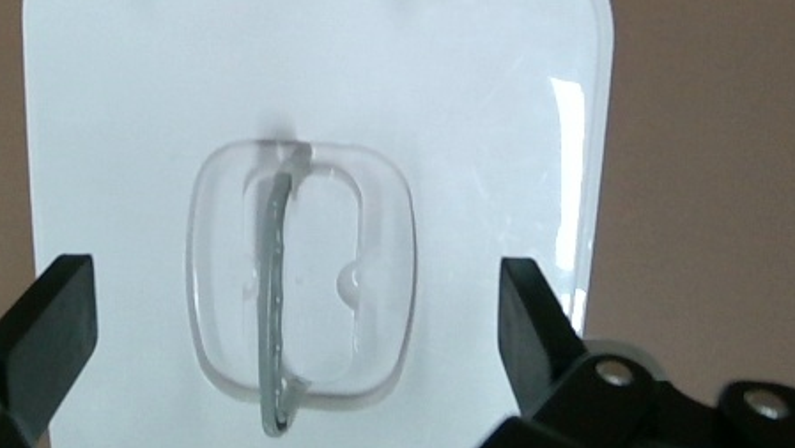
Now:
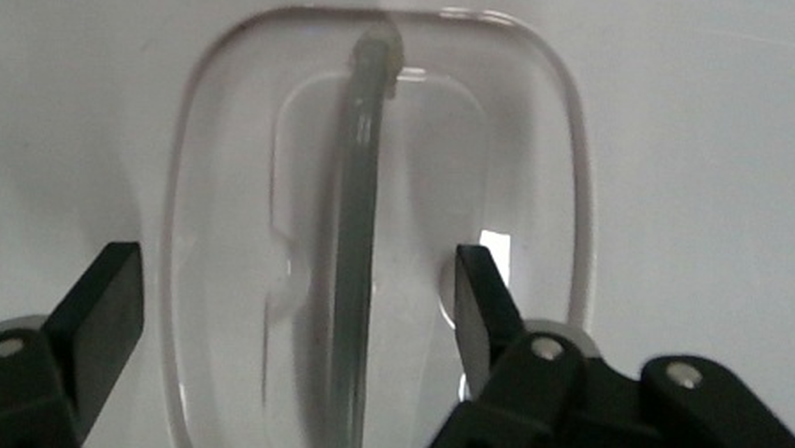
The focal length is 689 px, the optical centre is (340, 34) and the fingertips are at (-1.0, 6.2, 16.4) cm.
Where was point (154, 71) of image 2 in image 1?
[178, 170]
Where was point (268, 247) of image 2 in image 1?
[243, 260]
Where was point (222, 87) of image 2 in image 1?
[215, 176]
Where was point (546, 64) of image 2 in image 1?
[392, 170]
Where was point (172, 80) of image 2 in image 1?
[188, 175]
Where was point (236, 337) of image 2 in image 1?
[228, 306]
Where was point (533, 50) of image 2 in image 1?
[385, 163]
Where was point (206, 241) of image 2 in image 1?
[210, 258]
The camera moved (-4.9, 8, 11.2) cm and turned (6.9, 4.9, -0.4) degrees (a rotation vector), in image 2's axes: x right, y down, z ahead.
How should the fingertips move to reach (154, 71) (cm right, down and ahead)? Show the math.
In image 1: (178, 170)
Lens distortion: small
Without the rotation = (178, 170) rotated by (-6.9, -4.9, 0.4) degrees = (107, 262)
Parallax in y = 262 - 71 = 191 px
Pixels from centre = 262 - 34 = 228 px
Depth = (focal length * move down - pixels from centre * move ahead) / parallax = (689 * 8 - 228 * 11.2) / 191 = (5512 - 2553.6) / 191 = 2958.4 / 191 = 15.5 cm
Right of the camera = (x - centre x) * depth / focal length = (154 - 340) * 15.5 / 689 = -4.2 cm
Down from the camera = (y - centre y) * depth / focal length = (71 - 34) * 15.5 / 689 = 0.8 cm
From the fingertips = (right, down, depth) - fingertips = (-4.2, 0.8, 15.5) - (-1.0, 6.2, 16.4) = (-3.2, -5.4, -0.9) cm
If I closed now, would that point be between the fingertips? no
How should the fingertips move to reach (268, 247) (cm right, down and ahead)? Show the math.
In image 1: (243, 260)
Lens distortion: small
Without the rotation = (243, 260) rotated by (-6.9, -4.9, 0.4) degrees = (174, 360)
Parallax in y = 360 - 247 = 113 px
Pixels from centre = 360 - 34 = 326 px
Depth = (focal length * move down - pixels from centre * move ahead) / parallax = (689 * 8 - 326 * 11.2) / 113 = (5512 - 3651.2) / 113 = 1860.8 / 113 = 16.5 cm
Right of the camera = (x - centre x) * depth / focal length = (268 - 340) * 16.5 / 689 = -1.7 cm
Down from the camera = (y - centre y) * depth / focal length = (247 - 34) * 16.5 / 689 = 5.1 cm
From the fingertips = (right, down, depth) - fingertips = (-1.7, 5.1, 16.5) - (-1.0, 6.2, 16.4) = (-0.7, -1.1, 0.1) cm
If I closed now, would that point be between the fingertips? maybe
